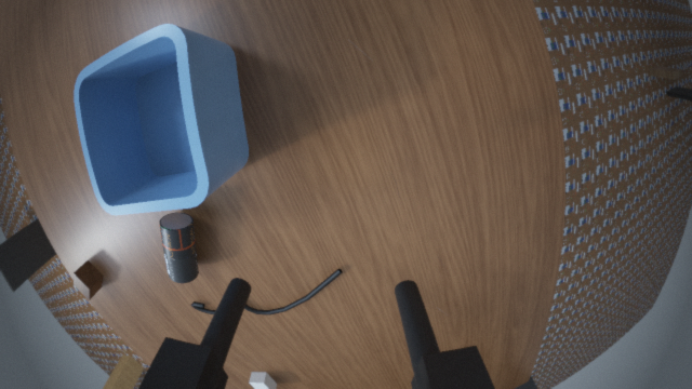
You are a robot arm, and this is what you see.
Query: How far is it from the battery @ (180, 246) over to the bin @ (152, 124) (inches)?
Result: ~4 in
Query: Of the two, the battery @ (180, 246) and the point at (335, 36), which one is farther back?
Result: the battery @ (180, 246)
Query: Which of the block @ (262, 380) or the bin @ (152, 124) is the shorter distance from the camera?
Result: the bin
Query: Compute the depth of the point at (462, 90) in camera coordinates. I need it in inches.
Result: ~7 in
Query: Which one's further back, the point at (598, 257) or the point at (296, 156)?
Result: the point at (598, 257)
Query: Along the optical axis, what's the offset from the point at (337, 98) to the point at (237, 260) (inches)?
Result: ~2 in
